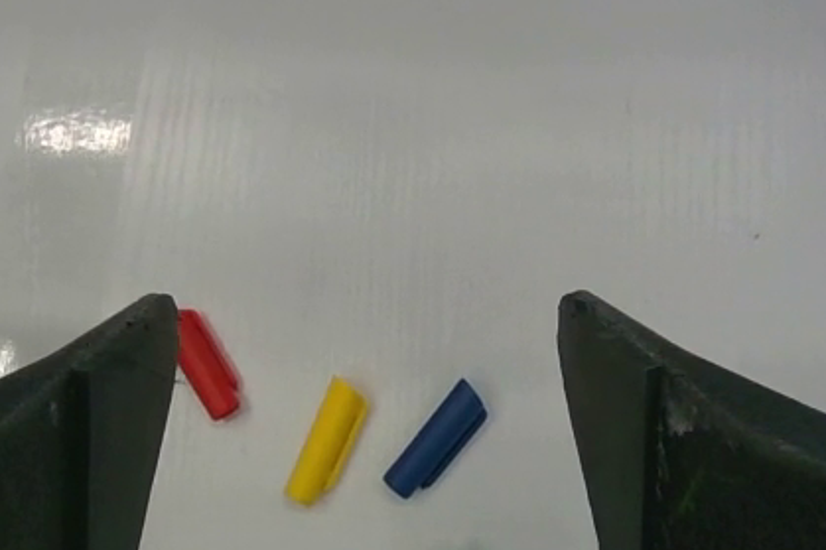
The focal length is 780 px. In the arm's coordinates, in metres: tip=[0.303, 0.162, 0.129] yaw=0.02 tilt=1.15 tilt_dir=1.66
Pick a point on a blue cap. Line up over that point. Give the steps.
Blue cap: pixel (458, 418)
Where the gripper would land: (418, 361)
Gap right in the image ≈ 0.014 m
Gap up in the image ≈ -0.019 m
Image right, in the arm's axes = (cos(yaw), sin(yaw)) = (cos(0.02), sin(0.02)) = (1.000, 0.020)
Image up, in the arm's axes = (-sin(yaw), cos(yaw)) = (-0.020, 1.000)
Move = gap right * image right + gap up * image up = 0.014 * (1.000, 0.020) + (-0.019) * (-0.020, 1.000) = (0.014, -0.019) m
Target = tip + move = (0.303, 0.162) + (0.014, -0.019) = (0.317, 0.143) m
Length of the move = sqrt(0.014^2 + (-0.019)^2) = 0.024 m
Lined up before the move (within 0.02 m)? 0.024 >= 0.02, so no
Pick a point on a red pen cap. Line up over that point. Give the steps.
Red pen cap: pixel (204, 359)
Where the gripper would land: (418, 361)
Gap right in the image ≈ -0.072 m
Gap up in the image ≈ 0.000 m
Image right, in the arm's axes = (cos(yaw), sin(yaw)) = (cos(0.02), sin(0.02)) = (1.000, 0.020)
Image up, in the arm's axes = (-sin(yaw), cos(yaw)) = (-0.020, 1.000)
Move = gap right * image right + gap up * image up = -0.072 * (1.000, 0.020) + 0.000 * (-0.020, 1.000) = (-0.072, -0.001) m
Target = tip + move = (0.303, 0.162) + (-0.072, -0.001) = (0.231, 0.161) m
Length of the move = sqrt((-0.072)^2 + (-0.001)^2) = 0.072 m
Lined up before the move (within 0.02 m)? 0.072 >= 0.02, so no
